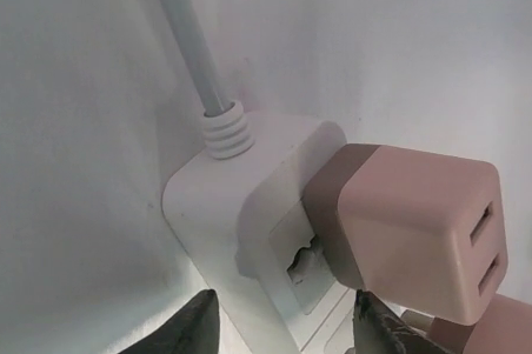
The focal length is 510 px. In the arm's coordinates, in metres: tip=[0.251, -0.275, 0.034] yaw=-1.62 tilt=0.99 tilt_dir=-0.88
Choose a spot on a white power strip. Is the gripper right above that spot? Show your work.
White power strip: pixel (248, 192)
Spot straight below the gripper: (285, 300)
Offset right in the picture ≈ -0.017 m
Offset up in the picture ≈ 0.036 m
Picture right, in the arm's axes = (cos(yaw), sin(yaw)) = (cos(-1.62), sin(-1.62)) = (-0.049, -0.999)
Picture up, in the arm's axes = (-sin(yaw), cos(yaw)) = (0.999, -0.049)
Move = offset right · picture right + offset up · picture up = -0.017 · (-0.049, -0.999) + 0.036 · (0.999, -0.049) = (0.037, 0.015) m
Target = tip + move = (0.251, -0.275) + (0.037, 0.015) = (0.288, -0.260) m
Length of the move = √(0.037² + 0.015²) = 0.040 m
Lined up (within 0.02 m)? 0.040 ≥ 0.02, so no
